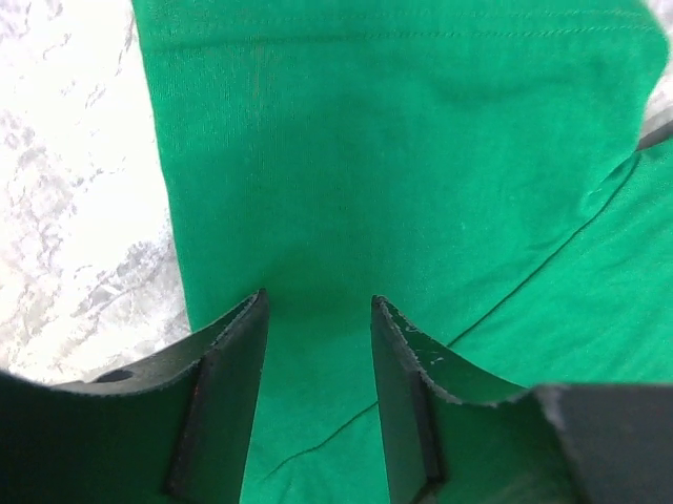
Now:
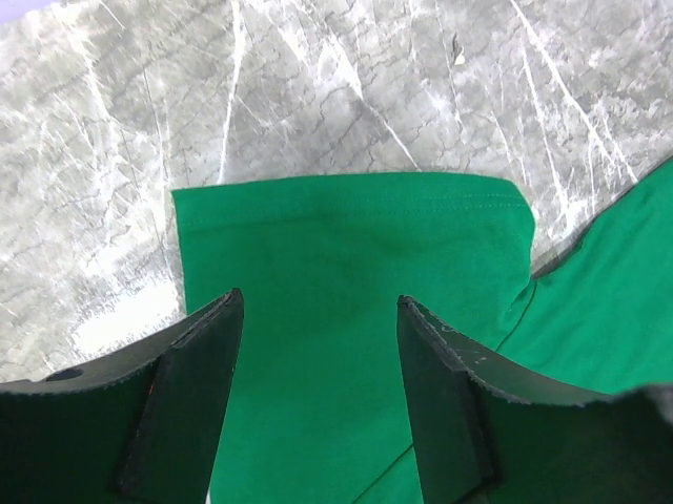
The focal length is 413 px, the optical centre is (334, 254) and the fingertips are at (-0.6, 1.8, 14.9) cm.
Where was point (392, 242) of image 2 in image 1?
[450, 82]
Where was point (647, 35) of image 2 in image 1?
out of view
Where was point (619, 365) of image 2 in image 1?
out of view
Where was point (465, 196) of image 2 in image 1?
[569, 13]
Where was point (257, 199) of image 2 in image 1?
[256, 0]
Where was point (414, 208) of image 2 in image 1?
[490, 29]
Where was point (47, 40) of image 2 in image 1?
out of view
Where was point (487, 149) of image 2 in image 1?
out of view
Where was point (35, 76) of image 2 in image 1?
out of view
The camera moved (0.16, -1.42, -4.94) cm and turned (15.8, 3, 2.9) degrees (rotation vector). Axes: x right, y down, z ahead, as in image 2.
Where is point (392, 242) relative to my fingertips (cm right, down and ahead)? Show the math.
Same point in image 1: (450, 82)
Lens distortion: small
With the camera's turn undone = (450, 82) rotated by (-15.8, -3, -2.9) degrees = (414, 201)
Parallax in y = 201 - 242 = -41 px
Pixels from centre = 201 - 254 = -53 px
Depth = (focal length · move down - pixels from centre · move ahead) / parallax = (413 · (-1.42) - (-53) · (-4.94)) / (-41) = (-586.46 - 261.82) / (-41) = -848.28 / (-41) = 20.7 cm
Right of the camera = (x - centre x) · depth / focal length = (392 - 334) · 20.7 / 413 = 2.9 cm
Down from the camera = (y - centre y) · depth / focal length = (242 - 254) · 20.7 / 413 = -0.6 cm
From the fingertips = (right, down, depth) - fingertips = (2.9, -0.6, 20.7) - (-0.6, 1.8, 14.9) = (3.5, -2.4, 5.8) cm
Between the fingers? no
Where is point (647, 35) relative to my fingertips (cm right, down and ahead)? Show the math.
Same point in image 1: out of view, so can't triangulate
Estimated depth ≈ 23.8 cm
Right of the camera ≈ 18.2 cm
Down from the camera ≈ -12.8 cm
From the fingertips = (right, down, depth) - fingertips = (18.2, -12.8, 23.8) - (-0.6, 1.8, 14.9) = (18.8, -14.6, 8.9) cm
Between the fingers? no
